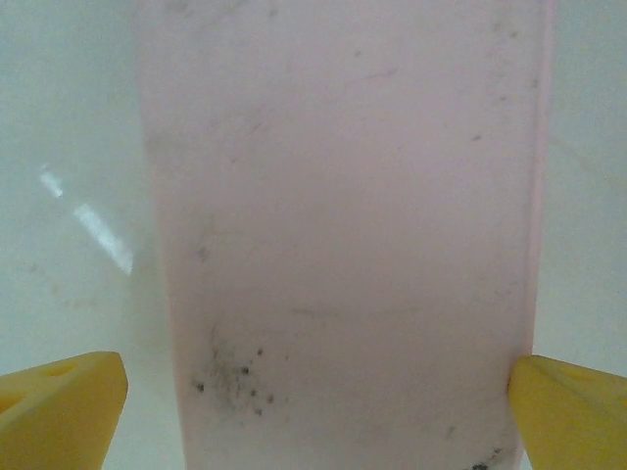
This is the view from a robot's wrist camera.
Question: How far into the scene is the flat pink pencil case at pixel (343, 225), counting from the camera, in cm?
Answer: I'd say 8.6 cm.

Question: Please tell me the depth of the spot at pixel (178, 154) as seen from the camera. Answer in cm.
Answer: It's 8.2 cm away.

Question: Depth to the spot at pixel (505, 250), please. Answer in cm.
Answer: It's 8.9 cm away.

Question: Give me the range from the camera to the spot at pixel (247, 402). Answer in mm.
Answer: Approximately 92 mm.

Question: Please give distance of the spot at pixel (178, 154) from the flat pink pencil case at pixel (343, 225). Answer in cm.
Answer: Just about 3.9 cm.

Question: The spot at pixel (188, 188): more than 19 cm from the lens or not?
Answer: no

